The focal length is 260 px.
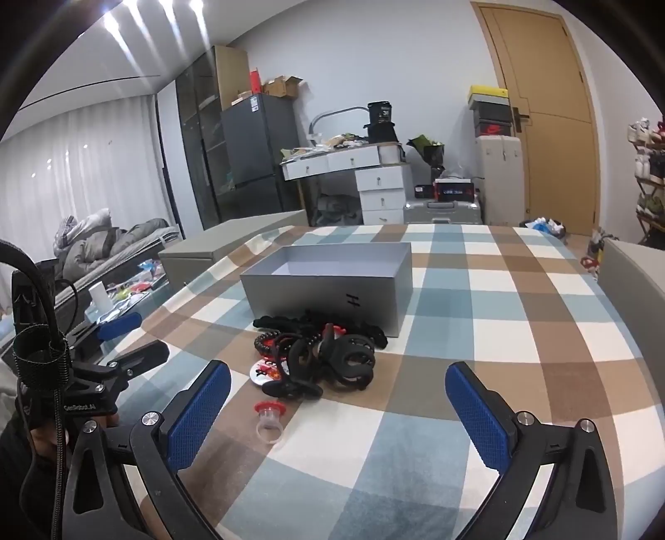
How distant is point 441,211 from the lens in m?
1.367

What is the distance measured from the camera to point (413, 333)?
24.5 cm

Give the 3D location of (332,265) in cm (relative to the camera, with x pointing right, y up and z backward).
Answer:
(-1.0, 3.2, -34.7)

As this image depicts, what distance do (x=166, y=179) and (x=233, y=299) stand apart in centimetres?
328.2

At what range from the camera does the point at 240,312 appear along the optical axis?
0.343 metres

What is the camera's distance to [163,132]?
222.2 centimetres

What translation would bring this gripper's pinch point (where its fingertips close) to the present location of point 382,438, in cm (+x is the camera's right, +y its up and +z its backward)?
(2.8, -6.4, -2.1)

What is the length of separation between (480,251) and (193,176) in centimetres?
306.5

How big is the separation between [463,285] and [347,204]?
1968mm

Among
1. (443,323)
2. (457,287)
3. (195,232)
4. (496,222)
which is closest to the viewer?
(443,323)

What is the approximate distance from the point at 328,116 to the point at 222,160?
116.4cm

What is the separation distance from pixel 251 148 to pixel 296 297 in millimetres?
2169

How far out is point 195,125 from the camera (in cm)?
207.1

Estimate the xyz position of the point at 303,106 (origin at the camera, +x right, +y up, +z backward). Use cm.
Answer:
(-35.8, 177.2, -202.2)

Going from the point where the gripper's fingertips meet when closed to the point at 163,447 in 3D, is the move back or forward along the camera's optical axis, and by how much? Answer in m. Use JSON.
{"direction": "back", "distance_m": 0.076}

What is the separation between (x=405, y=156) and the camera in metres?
1.687

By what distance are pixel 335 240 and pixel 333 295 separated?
0.350 m

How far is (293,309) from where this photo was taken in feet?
0.919

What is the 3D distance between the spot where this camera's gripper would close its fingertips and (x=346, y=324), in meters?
0.114

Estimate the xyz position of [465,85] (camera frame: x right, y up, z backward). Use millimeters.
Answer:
(999, 1619, -1374)

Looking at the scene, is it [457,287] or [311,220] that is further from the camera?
[311,220]

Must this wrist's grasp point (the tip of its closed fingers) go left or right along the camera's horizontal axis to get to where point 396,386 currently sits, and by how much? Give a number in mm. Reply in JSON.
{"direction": "right", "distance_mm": 44}

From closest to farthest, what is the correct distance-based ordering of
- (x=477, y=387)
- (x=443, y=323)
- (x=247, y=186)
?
1. (x=477, y=387)
2. (x=443, y=323)
3. (x=247, y=186)

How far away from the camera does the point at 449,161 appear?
1.766 m

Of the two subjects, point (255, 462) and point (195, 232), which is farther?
point (195, 232)

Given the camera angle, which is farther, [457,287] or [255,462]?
[457,287]

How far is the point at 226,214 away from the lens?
8.178 feet
